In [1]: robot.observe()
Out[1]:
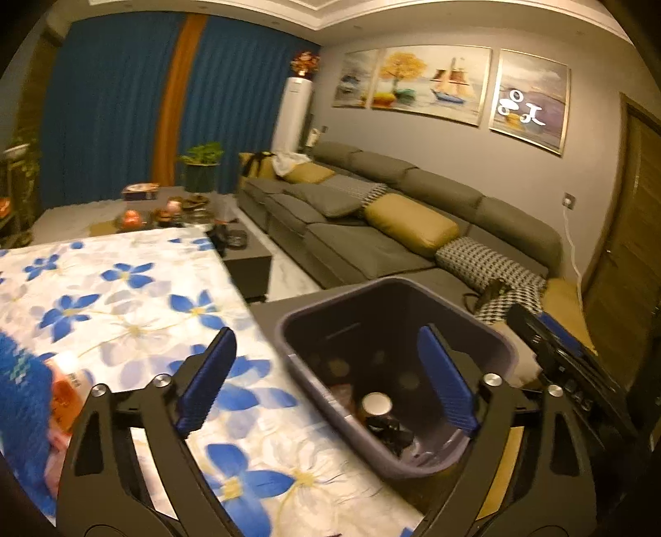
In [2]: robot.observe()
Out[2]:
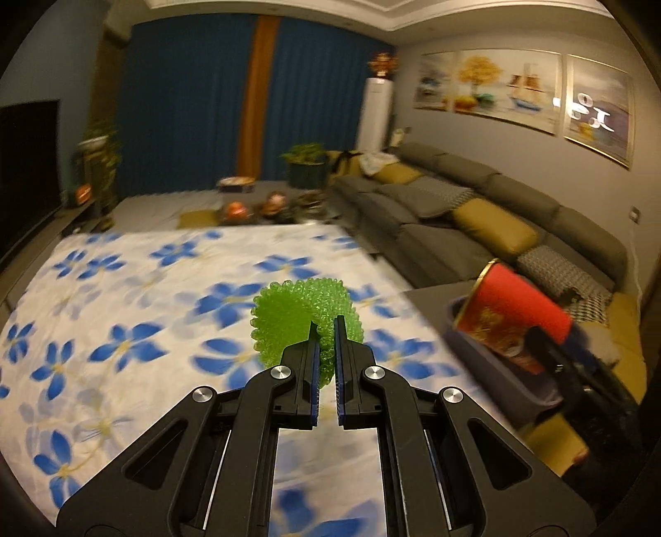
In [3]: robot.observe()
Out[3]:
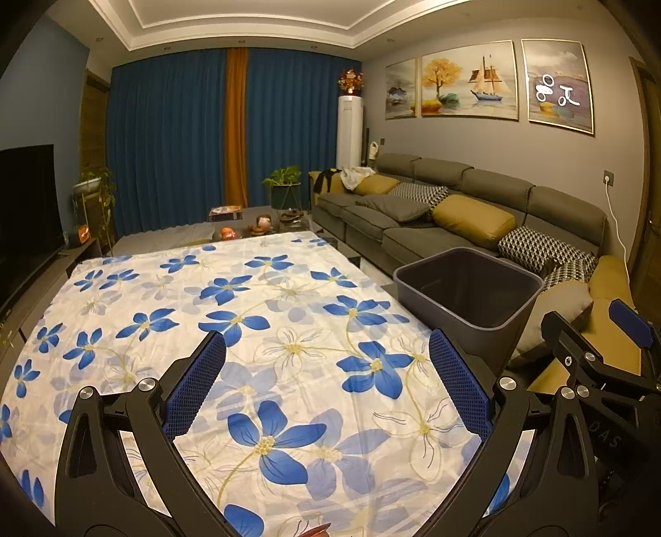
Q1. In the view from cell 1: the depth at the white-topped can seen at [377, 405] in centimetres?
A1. 40.3 cm.

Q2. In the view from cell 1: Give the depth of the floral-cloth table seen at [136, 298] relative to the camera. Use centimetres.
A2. 28.4 cm.

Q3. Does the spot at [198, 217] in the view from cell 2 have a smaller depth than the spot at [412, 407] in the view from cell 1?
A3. No.

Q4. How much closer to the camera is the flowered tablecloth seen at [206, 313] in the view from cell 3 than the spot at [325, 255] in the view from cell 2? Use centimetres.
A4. 13.4 cm.

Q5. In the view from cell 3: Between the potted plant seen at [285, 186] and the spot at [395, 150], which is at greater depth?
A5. The spot at [395, 150].

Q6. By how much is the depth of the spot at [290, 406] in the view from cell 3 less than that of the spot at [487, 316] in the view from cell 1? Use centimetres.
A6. 48.1 cm.

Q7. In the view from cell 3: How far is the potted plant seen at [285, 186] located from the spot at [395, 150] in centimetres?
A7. 209.3 cm.

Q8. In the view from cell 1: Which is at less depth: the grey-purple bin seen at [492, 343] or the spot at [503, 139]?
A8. The grey-purple bin seen at [492, 343].

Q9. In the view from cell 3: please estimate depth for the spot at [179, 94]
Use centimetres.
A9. 227.1 cm.

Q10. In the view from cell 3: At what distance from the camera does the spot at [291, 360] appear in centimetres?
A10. 30.6 cm.

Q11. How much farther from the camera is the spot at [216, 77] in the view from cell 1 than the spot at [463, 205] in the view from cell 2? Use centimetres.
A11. 54.0 cm.

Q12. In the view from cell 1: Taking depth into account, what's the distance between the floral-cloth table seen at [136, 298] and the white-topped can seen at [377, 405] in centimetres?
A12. 43.8 cm.

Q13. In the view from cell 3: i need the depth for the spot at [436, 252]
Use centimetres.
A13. 137.4 cm.

